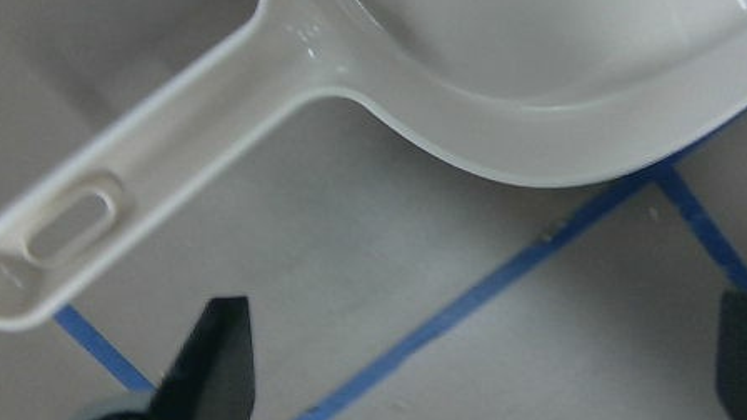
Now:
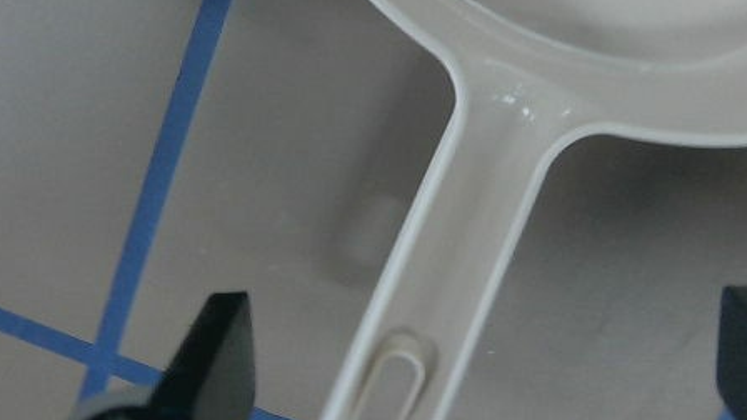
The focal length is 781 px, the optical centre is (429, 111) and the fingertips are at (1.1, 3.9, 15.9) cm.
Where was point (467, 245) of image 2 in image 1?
[208, 139]
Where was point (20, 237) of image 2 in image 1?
out of view
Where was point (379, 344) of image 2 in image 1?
[86, 177]
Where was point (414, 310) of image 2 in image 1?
[130, 165]
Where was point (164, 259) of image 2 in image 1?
out of view
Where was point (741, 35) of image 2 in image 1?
[511, 90]
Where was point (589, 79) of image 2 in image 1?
[380, 60]
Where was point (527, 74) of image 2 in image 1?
[327, 23]
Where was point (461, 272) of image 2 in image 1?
[192, 158]
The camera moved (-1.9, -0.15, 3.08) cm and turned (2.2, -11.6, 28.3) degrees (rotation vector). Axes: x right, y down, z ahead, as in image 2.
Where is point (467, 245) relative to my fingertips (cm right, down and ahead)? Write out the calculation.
In image 1: (208, 139)
Lens distortion: small
Without the rotation = (208, 139) rotated by (-2.2, 11.6, -28.3) degrees = (410, 228)
Disparity in x = 410 - 467 = -57 px
Pixels from centre = 410 - 429 = -19 px
Depth = (focal length * move right - pixels from centre * move ahead) / disparity = (781 * (-1.9) - (-19) * 3.08) / (-57) = (-1483.9 - (-58.52)) / (-57) = -1425.38 / (-57) = 25.0 cm
Right of the camera = (x - centre x) * depth / focal length = (467 - 429) * 25.0 / 781 = 1.2 cm
Down from the camera = (y - centre y) * depth / focal length = (245 - 111) * 25.0 / 781 = 4.3 cm
Offset = (right, down, depth) - fingertips = (1.2, 4.3, 25.0) - (1.1, 3.9, 15.9) = (0.1, 0.4, 9.1) cm
Between the fingers? no
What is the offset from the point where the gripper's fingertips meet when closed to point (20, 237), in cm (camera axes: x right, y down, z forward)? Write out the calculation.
In image 1: out of view, so can't triangulate
Depth by eye ≈ 29.9 cm
Right of the camera = (x - centre x) * depth / focal length = (20 - 429) * 29.9 / 781 = -15.7 cm
Down from the camera = (y - centre y) * depth / focal length = (237 - 111) * 29.9 / 781 = 4.8 cm
Offset = (right, down, depth) - fingertips = (-15.7, 4.8, 29.9) - (1.1, 3.9, 15.9) = (-16.8, 0.9, 14.0) cm
Between the fingers? no
